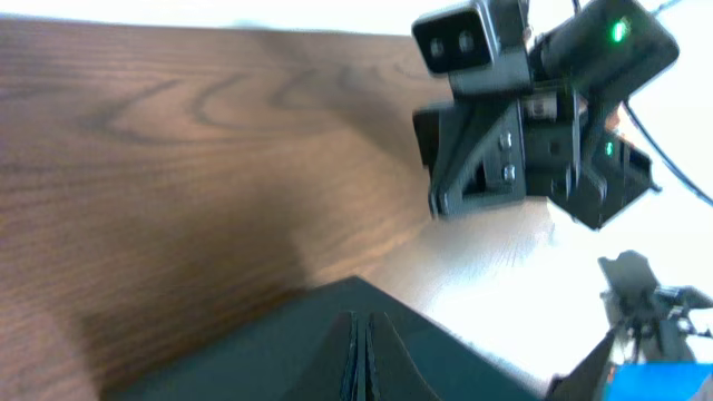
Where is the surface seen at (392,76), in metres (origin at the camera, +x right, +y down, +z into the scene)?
(0.062, -0.229, 0.663)

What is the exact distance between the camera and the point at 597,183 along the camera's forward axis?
0.887ft

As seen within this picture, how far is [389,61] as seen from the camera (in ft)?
2.202

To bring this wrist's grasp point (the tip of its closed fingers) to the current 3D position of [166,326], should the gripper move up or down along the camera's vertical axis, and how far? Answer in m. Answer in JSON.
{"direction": "down", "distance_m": 0.073}

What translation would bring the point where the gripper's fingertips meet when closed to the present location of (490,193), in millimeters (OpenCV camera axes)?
(80, -38, 122)

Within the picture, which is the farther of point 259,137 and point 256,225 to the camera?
point 259,137

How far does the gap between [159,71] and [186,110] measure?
48 mm

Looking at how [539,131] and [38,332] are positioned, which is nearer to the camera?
[539,131]

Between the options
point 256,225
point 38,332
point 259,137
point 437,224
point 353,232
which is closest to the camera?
point 38,332

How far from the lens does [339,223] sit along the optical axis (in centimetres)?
46.6

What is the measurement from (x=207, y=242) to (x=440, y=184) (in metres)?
0.253

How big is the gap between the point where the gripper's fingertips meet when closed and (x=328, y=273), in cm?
34.2

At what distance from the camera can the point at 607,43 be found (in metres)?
0.232

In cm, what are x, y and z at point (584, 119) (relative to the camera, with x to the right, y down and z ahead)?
(16.4, -5.9, 26.1)

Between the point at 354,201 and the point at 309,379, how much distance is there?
43.8 centimetres

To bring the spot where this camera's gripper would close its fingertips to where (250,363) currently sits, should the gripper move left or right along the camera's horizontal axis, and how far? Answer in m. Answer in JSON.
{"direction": "left", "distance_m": 0.080}

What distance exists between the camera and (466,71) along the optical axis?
0.222m

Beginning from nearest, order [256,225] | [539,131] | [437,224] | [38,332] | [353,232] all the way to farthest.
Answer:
1. [539,131]
2. [38,332]
3. [256,225]
4. [353,232]
5. [437,224]

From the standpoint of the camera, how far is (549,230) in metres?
0.905

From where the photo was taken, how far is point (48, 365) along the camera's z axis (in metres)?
0.251

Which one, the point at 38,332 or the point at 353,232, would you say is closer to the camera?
the point at 38,332

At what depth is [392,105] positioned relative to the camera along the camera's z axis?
2.078ft

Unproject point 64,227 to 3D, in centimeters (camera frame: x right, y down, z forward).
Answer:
(-23.2, 2.1, 28.1)

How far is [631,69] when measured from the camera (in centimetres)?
23.4

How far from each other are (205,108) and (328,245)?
0.686ft

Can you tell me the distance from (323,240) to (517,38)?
0.302 metres

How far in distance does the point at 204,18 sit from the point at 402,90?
359mm
